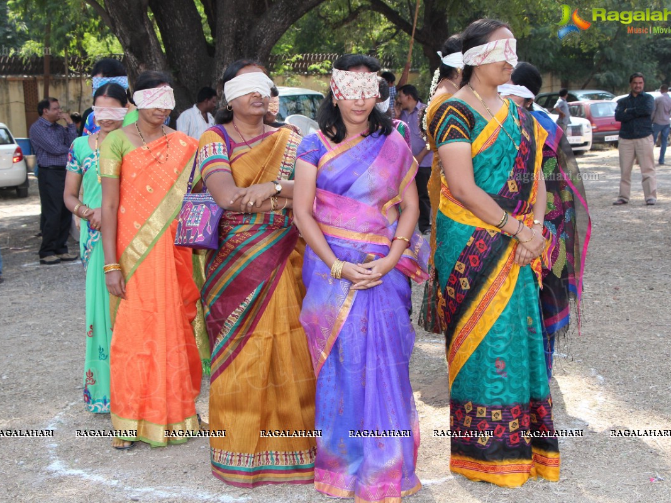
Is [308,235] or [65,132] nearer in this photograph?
[308,235]

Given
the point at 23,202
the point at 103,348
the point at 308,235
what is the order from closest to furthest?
the point at 308,235
the point at 103,348
the point at 23,202

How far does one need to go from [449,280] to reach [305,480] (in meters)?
1.18

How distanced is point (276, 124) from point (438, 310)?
1.33 metres

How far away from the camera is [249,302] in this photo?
12.1 feet

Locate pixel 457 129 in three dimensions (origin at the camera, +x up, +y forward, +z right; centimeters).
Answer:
(54, 336, 54)

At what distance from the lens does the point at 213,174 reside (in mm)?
3636

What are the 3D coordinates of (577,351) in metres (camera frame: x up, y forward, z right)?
(-0.72, 5.40, 1.73)

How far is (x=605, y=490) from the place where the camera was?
3.43 m

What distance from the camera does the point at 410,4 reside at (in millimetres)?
16013

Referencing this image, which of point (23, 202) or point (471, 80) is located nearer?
point (471, 80)

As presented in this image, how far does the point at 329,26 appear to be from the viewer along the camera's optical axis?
16843 millimetres

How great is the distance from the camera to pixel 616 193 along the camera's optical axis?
519 inches

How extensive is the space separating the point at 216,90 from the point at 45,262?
3052mm

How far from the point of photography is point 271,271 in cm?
372

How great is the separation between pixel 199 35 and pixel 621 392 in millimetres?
7031

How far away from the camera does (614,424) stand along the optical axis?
4157mm

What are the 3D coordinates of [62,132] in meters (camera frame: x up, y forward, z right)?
(1.55, 9.84, -3.57)

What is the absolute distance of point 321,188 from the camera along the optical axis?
11.2ft

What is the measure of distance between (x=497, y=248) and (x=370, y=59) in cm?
103

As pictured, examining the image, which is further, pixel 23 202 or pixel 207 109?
pixel 23 202

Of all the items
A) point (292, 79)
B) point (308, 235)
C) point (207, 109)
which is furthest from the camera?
point (292, 79)

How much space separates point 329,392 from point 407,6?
14.7 metres
